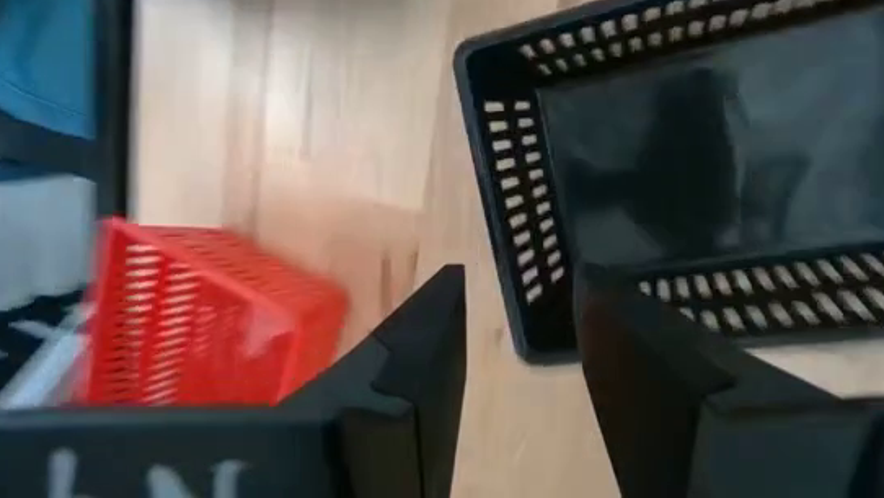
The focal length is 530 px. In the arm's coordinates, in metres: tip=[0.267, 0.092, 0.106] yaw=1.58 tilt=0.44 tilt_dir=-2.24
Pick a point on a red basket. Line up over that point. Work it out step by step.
Red basket: at (219, 324)
Where the gripper would land: (601, 227)
Offset right in the picture ≈ -0.197 m
Offset up in the picture ≈ -0.059 m
Picture right, in the arm's axes = (cos(yaw), sin(yaw)) = (cos(1.58), sin(1.58)) = (-0.009, 1.000)
Picture up, in the arm's axes = (-sin(yaw), cos(yaw)) = (-1.000, -0.009)
Move = offset right × picture right + offset up × picture up = -0.197 × (-0.009, 1.000) + (-0.059) × (-1.000, -0.009) = (0.061, -0.196) m
New position = tip + move = (0.267, 0.092) + (0.061, -0.196) = (0.328, -0.104) m
Distance to move = √(0.061² + (-0.196)²) = 0.205 m
Lined up before moving (within 0.02 m)? 0.205 ≥ 0.02, so no
